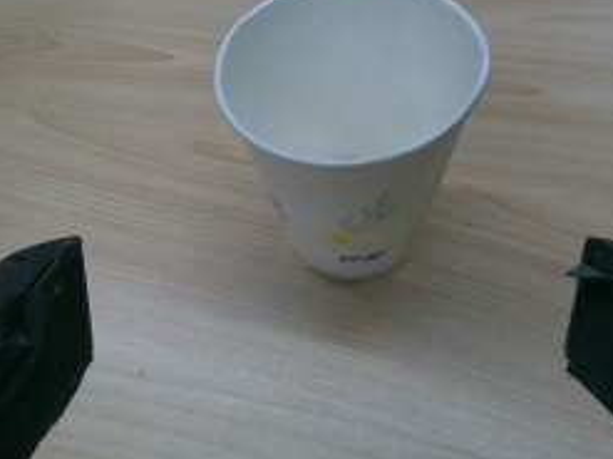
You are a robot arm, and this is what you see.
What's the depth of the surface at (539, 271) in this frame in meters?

0.194

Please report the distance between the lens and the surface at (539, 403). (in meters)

0.172

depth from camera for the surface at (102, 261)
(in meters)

0.214

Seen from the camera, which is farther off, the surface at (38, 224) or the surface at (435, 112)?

surface at (38, 224)

